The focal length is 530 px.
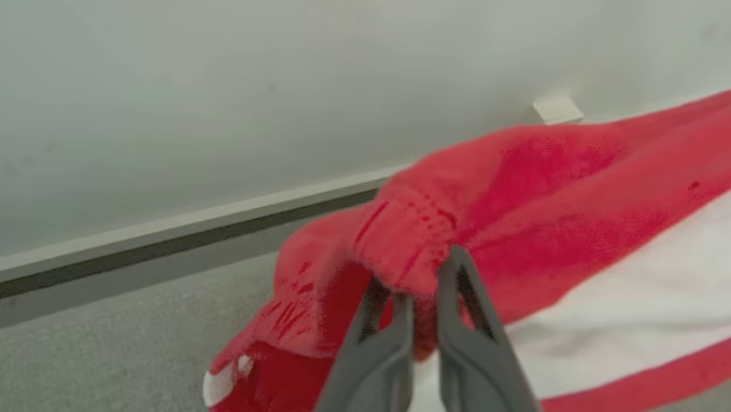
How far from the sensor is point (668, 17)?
2.328ft

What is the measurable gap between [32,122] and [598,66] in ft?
2.23

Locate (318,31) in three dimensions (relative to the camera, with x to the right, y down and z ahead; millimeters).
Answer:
(-38, -146, 450)

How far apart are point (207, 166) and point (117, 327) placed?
0.963 feet

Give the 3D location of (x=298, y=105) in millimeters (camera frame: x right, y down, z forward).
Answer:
(-62, -96, 510)

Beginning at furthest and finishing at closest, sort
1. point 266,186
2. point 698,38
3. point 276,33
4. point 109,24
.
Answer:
point 698,38
point 266,186
point 276,33
point 109,24

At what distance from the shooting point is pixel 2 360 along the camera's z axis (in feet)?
0.73

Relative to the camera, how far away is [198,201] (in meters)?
0.56

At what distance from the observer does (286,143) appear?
54.8 cm

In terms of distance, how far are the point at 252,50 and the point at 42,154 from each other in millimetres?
178

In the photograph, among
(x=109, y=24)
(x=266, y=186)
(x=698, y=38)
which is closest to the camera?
(x=109, y=24)

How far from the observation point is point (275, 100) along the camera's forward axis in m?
0.49

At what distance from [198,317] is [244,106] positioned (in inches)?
10.50

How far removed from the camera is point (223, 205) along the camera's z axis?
570 mm

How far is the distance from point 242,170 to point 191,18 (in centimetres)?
18.9

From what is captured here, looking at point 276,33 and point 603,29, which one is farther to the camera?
point 603,29

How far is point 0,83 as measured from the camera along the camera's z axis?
14.12 inches

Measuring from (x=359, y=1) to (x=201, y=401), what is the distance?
34.3cm

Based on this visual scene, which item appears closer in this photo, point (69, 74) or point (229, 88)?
point (69, 74)

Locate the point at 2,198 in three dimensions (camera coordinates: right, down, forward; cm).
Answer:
(-28.4, -0.5, 43.3)

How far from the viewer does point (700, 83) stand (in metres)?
0.97

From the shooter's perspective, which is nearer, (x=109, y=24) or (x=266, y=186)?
(x=109, y=24)

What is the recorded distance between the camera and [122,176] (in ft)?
1.56
